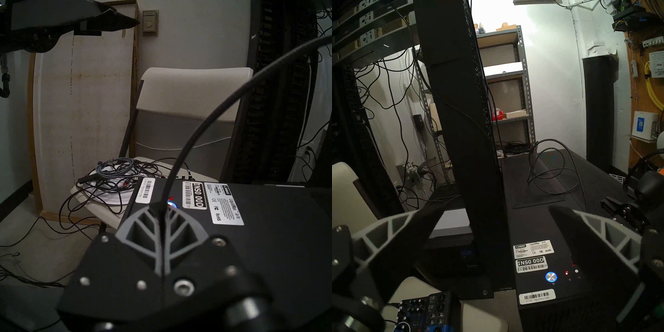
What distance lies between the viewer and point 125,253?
6.8 centimetres

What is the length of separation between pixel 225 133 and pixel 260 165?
0.922 feet

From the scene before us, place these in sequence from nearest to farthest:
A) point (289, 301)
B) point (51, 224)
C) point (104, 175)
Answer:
point (289, 301) → point (104, 175) → point (51, 224)

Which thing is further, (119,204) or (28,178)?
(28,178)

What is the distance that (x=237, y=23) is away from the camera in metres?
0.722

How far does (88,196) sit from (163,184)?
39.5 centimetres

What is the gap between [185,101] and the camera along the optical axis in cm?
68.2

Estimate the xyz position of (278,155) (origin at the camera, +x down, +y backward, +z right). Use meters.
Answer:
(-0.059, -0.885, 0.649)

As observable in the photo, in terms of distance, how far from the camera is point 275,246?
0.127 metres

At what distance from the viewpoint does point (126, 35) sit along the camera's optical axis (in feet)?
2.350

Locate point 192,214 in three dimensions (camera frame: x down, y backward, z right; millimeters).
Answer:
(47, -160, 26)

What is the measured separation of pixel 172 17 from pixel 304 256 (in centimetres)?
106.9

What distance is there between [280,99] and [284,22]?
1.250ft

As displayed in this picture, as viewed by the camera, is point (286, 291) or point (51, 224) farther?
point (51, 224)

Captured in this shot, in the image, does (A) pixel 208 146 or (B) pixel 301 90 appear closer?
(B) pixel 301 90

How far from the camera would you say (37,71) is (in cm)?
76.9

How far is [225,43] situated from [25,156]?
1.520 meters

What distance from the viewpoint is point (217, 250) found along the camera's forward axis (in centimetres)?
6.9

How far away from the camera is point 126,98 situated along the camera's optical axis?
0.801 meters

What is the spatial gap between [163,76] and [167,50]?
0.248m

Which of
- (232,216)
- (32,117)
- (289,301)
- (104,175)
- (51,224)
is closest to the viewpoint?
(289,301)

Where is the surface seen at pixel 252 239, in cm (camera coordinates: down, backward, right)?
(6.4, -13.4, 7.5)

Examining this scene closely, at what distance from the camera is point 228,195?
190mm
